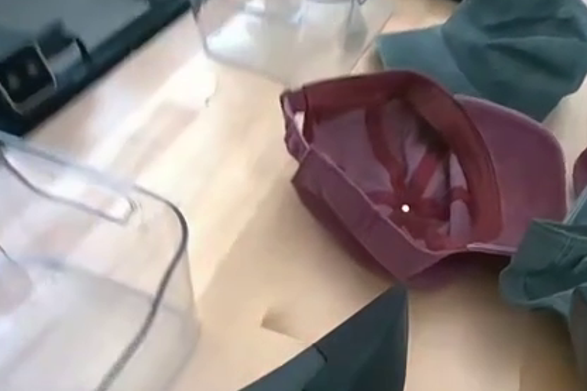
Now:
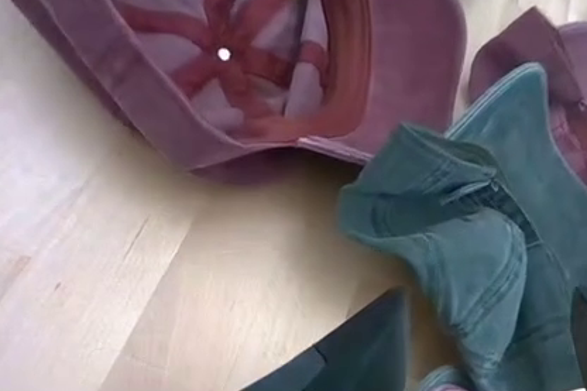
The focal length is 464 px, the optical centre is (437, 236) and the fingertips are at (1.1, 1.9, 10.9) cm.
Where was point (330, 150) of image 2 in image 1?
[488, 248]
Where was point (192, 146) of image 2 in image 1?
[408, 261]
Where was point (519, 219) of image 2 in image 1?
out of view
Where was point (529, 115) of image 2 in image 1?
out of view
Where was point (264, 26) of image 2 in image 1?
[426, 185]
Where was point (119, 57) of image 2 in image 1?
[366, 218]
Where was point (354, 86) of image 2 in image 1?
[491, 208]
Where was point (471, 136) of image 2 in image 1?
[584, 220]
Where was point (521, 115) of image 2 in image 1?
out of view
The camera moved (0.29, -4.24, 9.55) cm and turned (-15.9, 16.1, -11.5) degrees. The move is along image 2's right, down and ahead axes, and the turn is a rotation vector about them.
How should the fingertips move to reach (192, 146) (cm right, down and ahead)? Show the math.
In image 1: (408, 261)
Lens distortion: small
Corrected for the turn = (408, 261) rotated by (15.9, -16.1, 11.5) degrees = (277, 107)
Disparity in x = 277 - 192 = 85 px
Pixels from centre = 277 - 437 = -160 px
Depth = (focal length * move right - pixels from centre * move ahead) / disparity = (464 * 0.29 - (-160) * 9.55) / 85 = (134.56 - (-1528)) / 85 = 1662.56 / 85 = 19.6 cm
Right of the camera = (x - centre x) * depth / focal length = (192 - 437) * 19.6 / 464 = -10.3 cm
Down from the camera = (y - centre y) * depth / focal length = (146 - 236) * 19.6 / 464 = -3.8 cm
Offset = (right, down, depth) - fingertips = (-10.3, -3.8, 19.6) - (1.1, 1.9, 10.9) = (-11.4, -5.7, 8.7) cm
Between the fingers? no
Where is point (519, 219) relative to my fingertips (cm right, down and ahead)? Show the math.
In image 1: out of view, so can't triangulate
Depth ~ 32.3 cm
Right of the camera = (x - centre x) * depth / focal length = (519 - 437) * 32.3 / 464 = 5.7 cm
Down from the camera = (y - centre y) * depth / focal length = (219 - 236) * 32.3 / 464 = -1.2 cm
Offset = (right, down, depth) - fingertips = (5.7, -1.2, 32.3) - (1.1, 1.9, 10.9) = (4.6, -3.1, 21.4) cm
Between the fingers? no
